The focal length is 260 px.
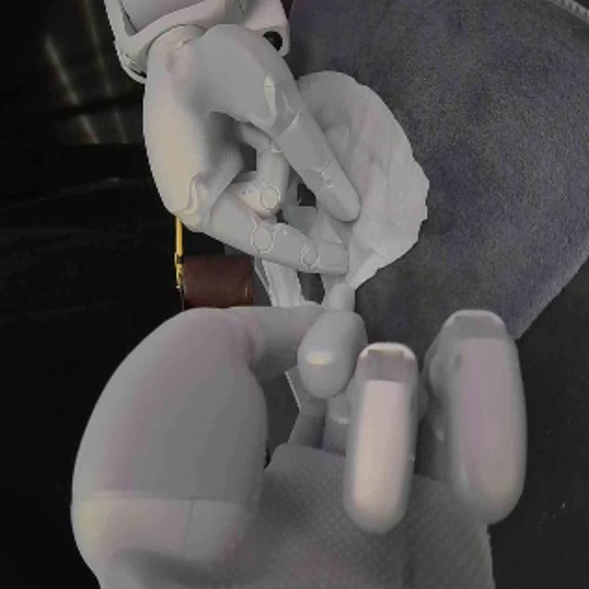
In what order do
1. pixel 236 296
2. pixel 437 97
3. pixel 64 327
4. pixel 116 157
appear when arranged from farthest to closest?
pixel 116 157
pixel 64 327
pixel 236 296
pixel 437 97

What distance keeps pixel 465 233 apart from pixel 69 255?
111.9cm

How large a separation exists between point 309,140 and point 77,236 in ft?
3.48

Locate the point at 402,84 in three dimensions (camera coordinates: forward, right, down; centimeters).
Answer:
(12.4, 6.3, -9.8)

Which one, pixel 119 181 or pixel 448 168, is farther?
pixel 119 181

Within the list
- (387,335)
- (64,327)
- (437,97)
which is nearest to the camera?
(437,97)

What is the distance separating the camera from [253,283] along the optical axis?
379mm

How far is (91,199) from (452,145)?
3.974 ft

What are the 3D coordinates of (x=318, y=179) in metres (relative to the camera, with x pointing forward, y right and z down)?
(0.153, 0.015, -0.057)

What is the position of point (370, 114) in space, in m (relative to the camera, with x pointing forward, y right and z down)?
(0.144, 0.049, -0.091)

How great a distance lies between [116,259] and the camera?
805 millimetres

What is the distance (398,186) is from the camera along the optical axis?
0.427ft

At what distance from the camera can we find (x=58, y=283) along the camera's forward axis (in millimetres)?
665

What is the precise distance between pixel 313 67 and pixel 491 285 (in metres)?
0.20

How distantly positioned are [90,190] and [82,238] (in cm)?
21.2

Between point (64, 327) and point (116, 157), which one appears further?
point (116, 157)

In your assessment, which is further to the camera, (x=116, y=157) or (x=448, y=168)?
(x=116, y=157)

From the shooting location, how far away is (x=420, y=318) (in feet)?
0.41

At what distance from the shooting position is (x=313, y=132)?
5.61 inches

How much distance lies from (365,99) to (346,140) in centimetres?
2.6

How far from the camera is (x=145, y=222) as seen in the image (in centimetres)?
91.2

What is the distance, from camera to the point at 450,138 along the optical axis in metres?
0.10

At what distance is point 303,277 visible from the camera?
0.748 ft
